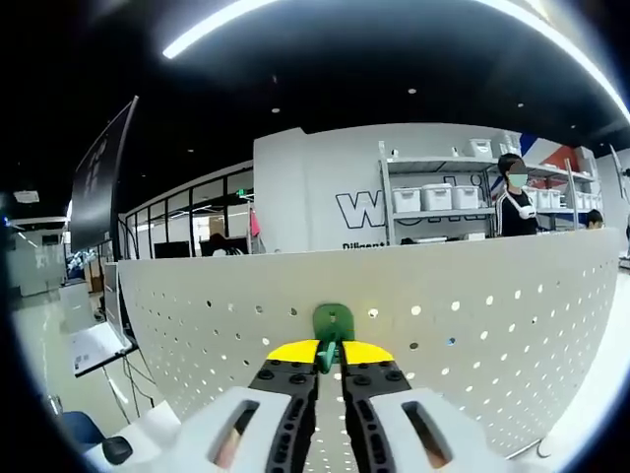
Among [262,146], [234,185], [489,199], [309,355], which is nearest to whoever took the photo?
[309,355]

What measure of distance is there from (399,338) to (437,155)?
288.9cm

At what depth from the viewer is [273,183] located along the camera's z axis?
261.1 centimetres

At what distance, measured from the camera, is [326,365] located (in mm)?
89

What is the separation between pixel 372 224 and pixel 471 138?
77.94 inches

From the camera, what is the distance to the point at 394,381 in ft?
0.215

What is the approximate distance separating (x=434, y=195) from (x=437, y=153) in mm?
1004

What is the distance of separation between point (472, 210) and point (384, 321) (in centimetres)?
218.3

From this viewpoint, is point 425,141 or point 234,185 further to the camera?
point 234,185

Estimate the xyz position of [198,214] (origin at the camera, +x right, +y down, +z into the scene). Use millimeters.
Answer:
(-2635, -584, 3672)

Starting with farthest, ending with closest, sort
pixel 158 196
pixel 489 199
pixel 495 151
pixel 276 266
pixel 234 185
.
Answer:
pixel 158 196
pixel 234 185
pixel 489 199
pixel 495 151
pixel 276 266

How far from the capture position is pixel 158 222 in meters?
3.903

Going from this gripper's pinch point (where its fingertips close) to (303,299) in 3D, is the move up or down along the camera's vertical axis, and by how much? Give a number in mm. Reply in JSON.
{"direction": "up", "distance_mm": 21}

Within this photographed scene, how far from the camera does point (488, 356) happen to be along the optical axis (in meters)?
0.098

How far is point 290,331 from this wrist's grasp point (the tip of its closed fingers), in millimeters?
35

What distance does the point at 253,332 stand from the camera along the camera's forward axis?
0.136m

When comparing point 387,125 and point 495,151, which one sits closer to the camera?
point 495,151

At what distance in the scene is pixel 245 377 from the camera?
144mm

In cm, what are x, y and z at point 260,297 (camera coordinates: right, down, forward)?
(-4.4, 3.6, 13.2)

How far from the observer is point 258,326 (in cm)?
13.4

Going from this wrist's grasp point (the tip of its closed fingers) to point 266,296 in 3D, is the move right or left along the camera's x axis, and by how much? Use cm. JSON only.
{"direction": "left", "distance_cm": 5.1}

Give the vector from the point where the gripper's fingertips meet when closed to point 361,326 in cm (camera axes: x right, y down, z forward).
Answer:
(1.0, -0.5, -1.0)

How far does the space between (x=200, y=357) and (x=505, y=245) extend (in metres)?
0.269

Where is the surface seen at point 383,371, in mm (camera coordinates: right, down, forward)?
(24, 55, 75)

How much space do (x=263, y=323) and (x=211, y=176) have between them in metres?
4.232

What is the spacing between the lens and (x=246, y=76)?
1465 millimetres

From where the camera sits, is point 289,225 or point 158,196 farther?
point 158,196
